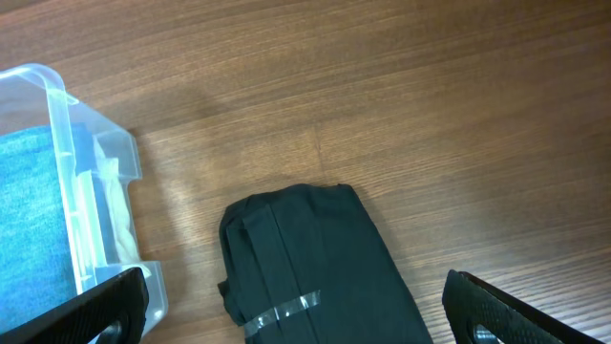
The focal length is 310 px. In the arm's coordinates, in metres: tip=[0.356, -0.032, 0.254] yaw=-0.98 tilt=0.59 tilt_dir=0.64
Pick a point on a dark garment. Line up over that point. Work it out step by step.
Dark garment: pixel (302, 244)
Going straight down, the gripper lands at: (311, 240)
Offset right in the image ~ -0.009 m
Offset up in the image ~ -0.005 m
Image right, in the arm's axes = (cos(yaw), sin(yaw)) = (cos(-0.98), sin(-0.98)) = (0.557, -0.830)
Image up, in the arm's axes = (-sin(yaw), cos(yaw)) = (0.830, 0.557)
Move = offset right * image right + offset up * image up = -0.009 * (0.557, -0.830) + (-0.005) * (0.830, 0.557) = (-0.009, 0.005) m
New position = tip + move = (0.356, -0.032) + (-0.009, 0.005) = (0.347, -0.027) m
Length of the move = sqrt((-0.009)**2 + 0.005**2) = 0.010 m
Lined up before moving (within 0.02 m)? 0.010 < 0.02, so yes
